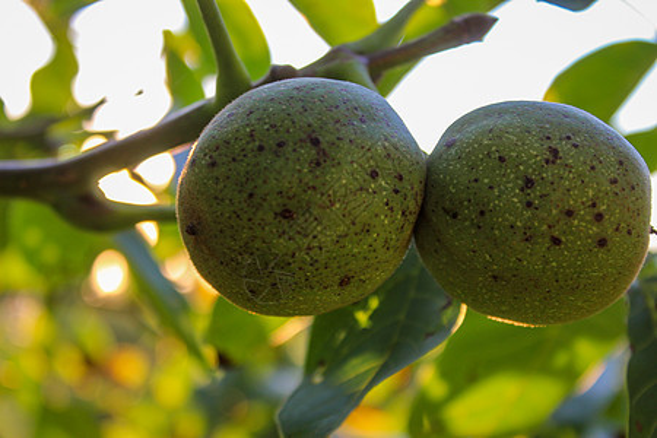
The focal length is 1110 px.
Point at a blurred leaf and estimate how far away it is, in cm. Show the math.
Position in the image: (159, 292)
Edge pixels: (121, 232), (208, 368)
Apparent span = √((208 - 121)² + (368 - 232)²) = 161 px
Real span ≈ 4.6 cm
Depth = focal length · real span / apparent span = 1110 · 4.6 / 161 = 31.7 cm
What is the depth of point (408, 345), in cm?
24.5
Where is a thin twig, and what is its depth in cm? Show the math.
Position in the image: (432, 43)
Edge pixels: (368, 67), (495, 18)
Apparent span = √((495 - 368)² + (67 - 18)²) = 136 px
Real span ≈ 2.9 cm
Depth = focal length · real span / apparent span = 1110 · 2.9 / 136 = 23.7 cm
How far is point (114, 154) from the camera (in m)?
0.247
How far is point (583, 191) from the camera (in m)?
0.203
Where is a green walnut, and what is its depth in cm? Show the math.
Position in the image: (300, 197)
Edge pixels: (197, 270), (402, 124)
Apparent span = √((402 - 197)² + (270 - 124)²) = 252 px
Real span ≈ 4.6 cm
Depth = focal length · real span / apparent span = 1110 · 4.6 / 252 = 20.3 cm
